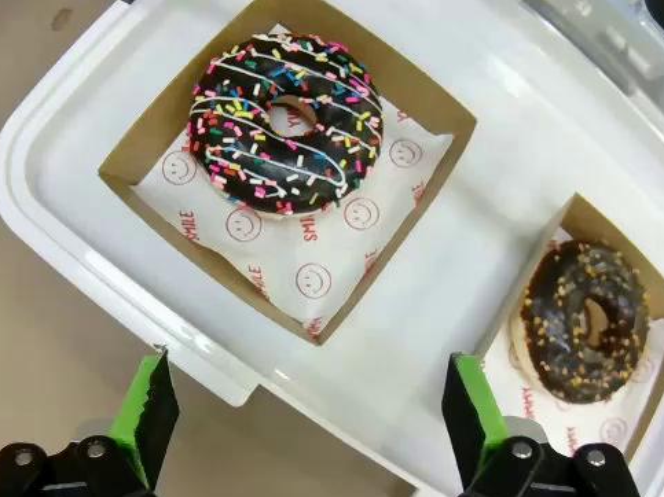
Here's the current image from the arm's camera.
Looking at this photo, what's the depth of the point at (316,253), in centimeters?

I'd estimate 24.9 centimeters.

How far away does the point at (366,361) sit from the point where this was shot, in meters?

That's 0.248 meters.

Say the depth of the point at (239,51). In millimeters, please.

221 millimeters from the camera.

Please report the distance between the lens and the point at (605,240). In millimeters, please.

It's about 261 millimeters away.

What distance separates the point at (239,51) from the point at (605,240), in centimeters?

Roughly 22.5 centimeters in a straight line.

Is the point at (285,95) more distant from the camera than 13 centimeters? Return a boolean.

True

